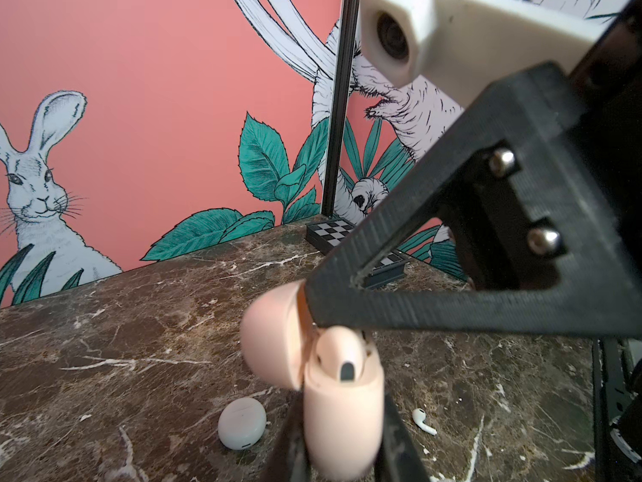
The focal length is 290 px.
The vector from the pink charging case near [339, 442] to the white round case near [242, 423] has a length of twenty-nine centimetres.
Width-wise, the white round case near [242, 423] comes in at five centimetres.
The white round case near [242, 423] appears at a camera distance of thirty centimetres.
